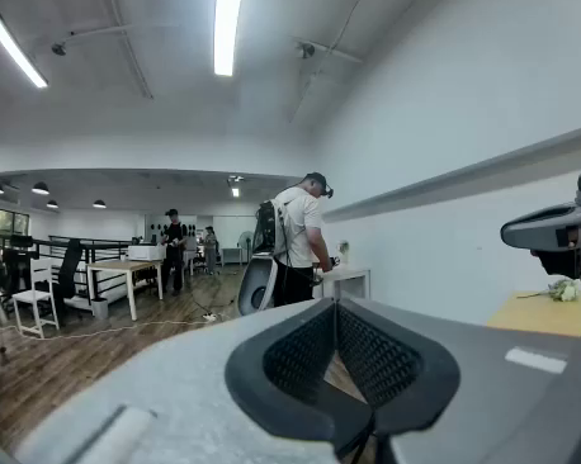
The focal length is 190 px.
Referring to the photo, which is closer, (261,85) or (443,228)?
(443,228)

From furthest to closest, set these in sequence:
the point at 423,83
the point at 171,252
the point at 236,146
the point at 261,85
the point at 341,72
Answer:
the point at 171,252 > the point at 236,146 > the point at 261,85 > the point at 341,72 > the point at 423,83

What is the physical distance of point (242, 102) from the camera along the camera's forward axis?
114.32 inches

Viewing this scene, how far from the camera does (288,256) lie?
1531mm

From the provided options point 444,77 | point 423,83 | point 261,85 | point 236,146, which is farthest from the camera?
point 236,146

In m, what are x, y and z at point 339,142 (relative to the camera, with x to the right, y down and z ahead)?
(0.639, -1.230, 2.379)

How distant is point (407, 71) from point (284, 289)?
2.162 m

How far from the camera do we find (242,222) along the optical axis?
6.327 metres

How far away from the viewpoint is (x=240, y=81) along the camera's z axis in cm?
242.4

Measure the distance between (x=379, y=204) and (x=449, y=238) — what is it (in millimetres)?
870

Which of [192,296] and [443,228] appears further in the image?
[192,296]

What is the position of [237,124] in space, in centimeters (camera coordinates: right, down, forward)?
(-101.0, -187.6, 314.8)

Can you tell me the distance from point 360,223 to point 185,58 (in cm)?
345.8

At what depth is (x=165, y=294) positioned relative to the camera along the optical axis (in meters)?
4.157

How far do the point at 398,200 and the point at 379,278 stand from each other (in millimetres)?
873

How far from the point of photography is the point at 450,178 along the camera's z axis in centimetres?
102.0

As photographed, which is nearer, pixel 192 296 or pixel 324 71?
pixel 324 71

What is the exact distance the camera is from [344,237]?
2637mm

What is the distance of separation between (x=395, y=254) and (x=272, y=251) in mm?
1151

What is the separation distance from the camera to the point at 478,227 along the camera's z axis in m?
0.855

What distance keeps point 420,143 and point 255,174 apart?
263.1 cm

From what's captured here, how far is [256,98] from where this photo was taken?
281.4cm

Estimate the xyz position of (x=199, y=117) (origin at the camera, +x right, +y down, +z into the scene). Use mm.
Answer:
(-1693, -1954, 3000)
